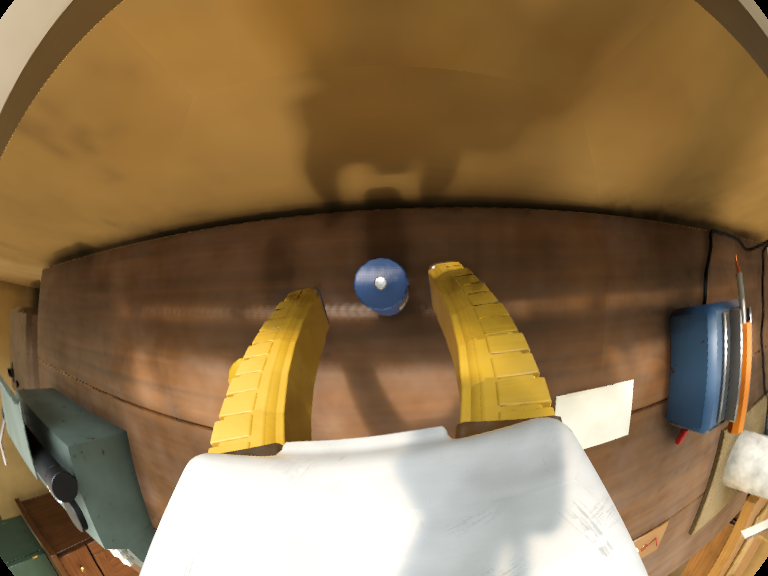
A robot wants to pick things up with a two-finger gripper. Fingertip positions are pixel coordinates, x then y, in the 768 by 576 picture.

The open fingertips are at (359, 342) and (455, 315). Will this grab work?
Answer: No

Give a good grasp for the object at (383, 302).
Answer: [[350, 308], [418, 271]]

